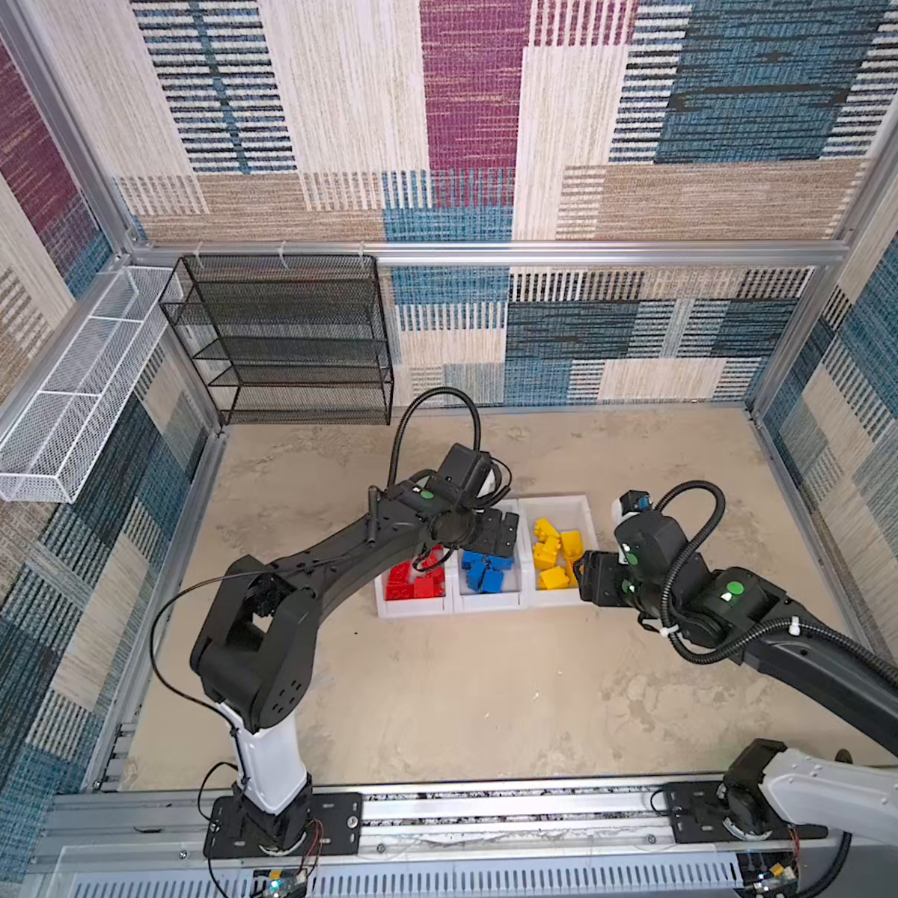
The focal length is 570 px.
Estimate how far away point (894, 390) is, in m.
0.874
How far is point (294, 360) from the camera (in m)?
1.162
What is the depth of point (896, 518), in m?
0.879
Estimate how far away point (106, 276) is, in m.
0.895
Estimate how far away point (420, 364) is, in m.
1.171
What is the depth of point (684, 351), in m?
1.162
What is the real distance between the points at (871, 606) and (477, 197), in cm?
92.9
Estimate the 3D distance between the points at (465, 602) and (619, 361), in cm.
60.8
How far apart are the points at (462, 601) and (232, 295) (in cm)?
69.0
